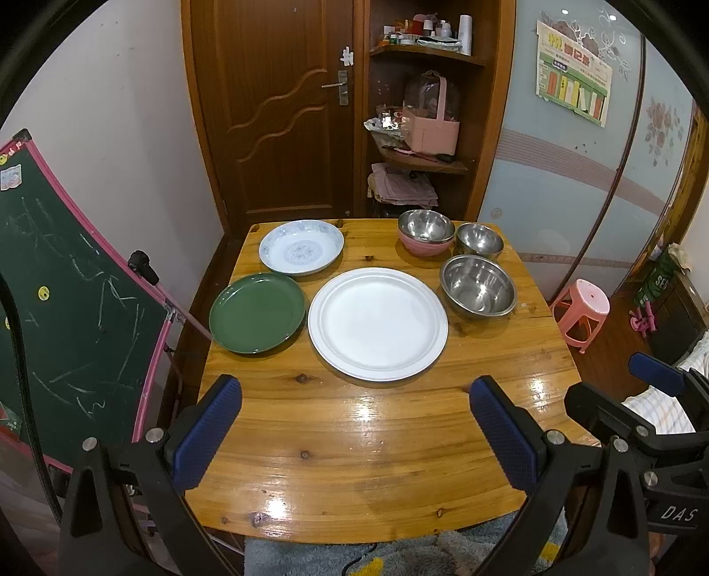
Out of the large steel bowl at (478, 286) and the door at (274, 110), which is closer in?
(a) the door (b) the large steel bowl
(b) the large steel bowl

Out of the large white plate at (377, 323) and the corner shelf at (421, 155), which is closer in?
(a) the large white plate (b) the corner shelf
(a) the large white plate

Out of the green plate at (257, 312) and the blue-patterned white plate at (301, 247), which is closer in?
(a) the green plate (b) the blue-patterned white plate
(a) the green plate

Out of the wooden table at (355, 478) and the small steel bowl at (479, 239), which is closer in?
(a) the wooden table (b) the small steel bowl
(a) the wooden table

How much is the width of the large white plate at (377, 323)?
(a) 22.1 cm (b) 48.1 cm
(a) 22.1 cm

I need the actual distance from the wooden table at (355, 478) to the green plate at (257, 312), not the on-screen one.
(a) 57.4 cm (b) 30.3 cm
(b) 30.3 cm

